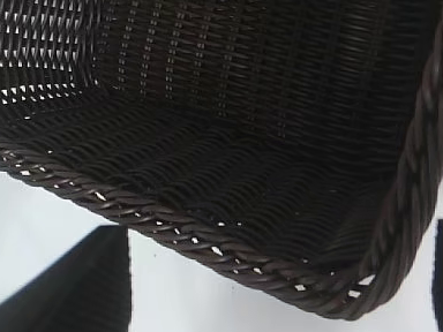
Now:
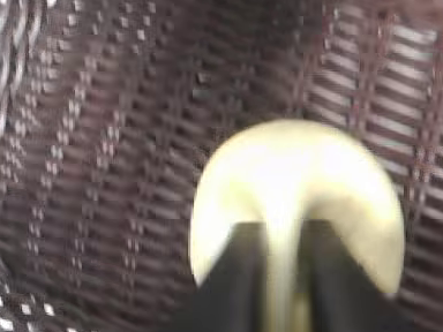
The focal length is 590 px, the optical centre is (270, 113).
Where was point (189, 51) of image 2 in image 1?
out of view
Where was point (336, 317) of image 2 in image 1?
on the gripper
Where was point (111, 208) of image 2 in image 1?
[157, 54]
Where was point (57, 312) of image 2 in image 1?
[134, 107]
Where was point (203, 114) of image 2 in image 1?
[201, 0]
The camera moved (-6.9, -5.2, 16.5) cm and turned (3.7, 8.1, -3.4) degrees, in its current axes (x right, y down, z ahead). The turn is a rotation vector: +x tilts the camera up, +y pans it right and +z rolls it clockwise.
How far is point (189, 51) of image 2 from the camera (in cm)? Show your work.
Same point in image 1: out of view, so can't triangulate
Depth: about 20.7 cm
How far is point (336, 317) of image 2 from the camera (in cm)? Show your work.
Same point in image 1: it moves with the camera, so can't triangulate
Depth: about 8.2 cm
